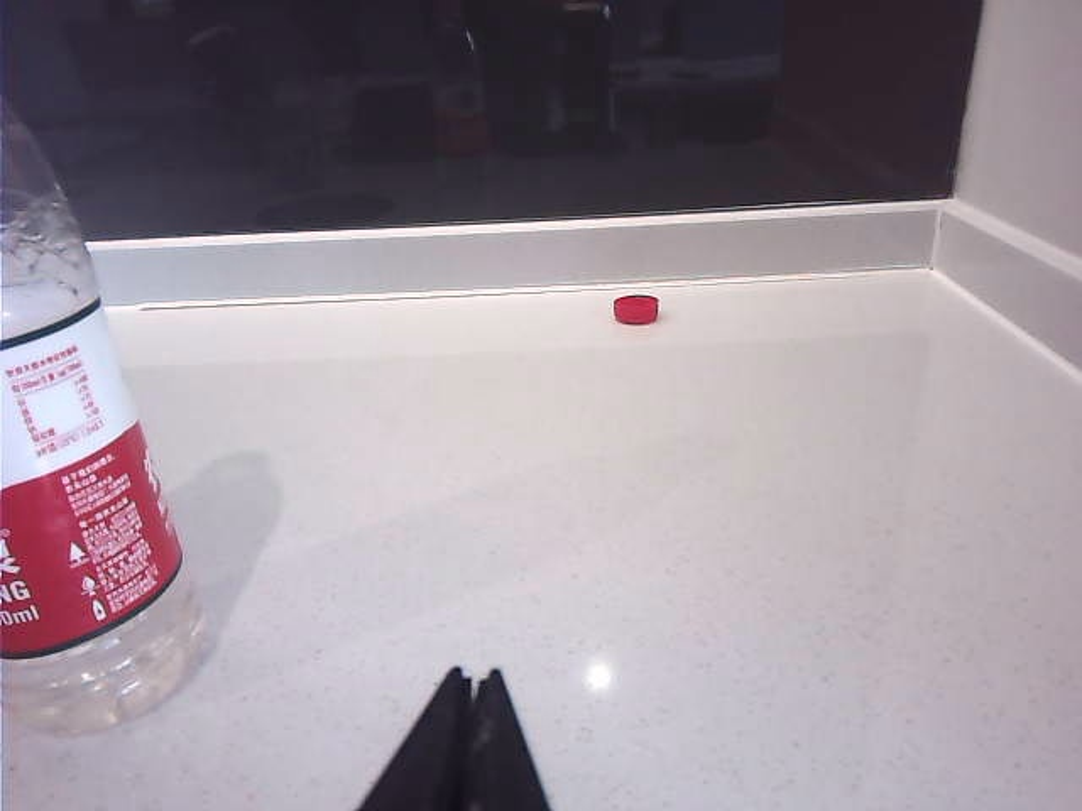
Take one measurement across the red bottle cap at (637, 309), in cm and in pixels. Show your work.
Real span ≈ 3.1 cm
Edge pixels: (614, 309), (656, 309)
Span in the image = 656 - 614 = 42 px
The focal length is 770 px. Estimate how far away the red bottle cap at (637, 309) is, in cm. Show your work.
Depth = focal length × real span / span in the image = 770 × 3.1 / 42 = 56.8 cm
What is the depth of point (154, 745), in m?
0.237
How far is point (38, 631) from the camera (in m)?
0.218
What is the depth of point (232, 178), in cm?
63.2
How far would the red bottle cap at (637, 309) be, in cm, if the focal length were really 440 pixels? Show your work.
Depth = focal length × real span / span in the image = 440 × 3.1 / 42 = 32.5 cm
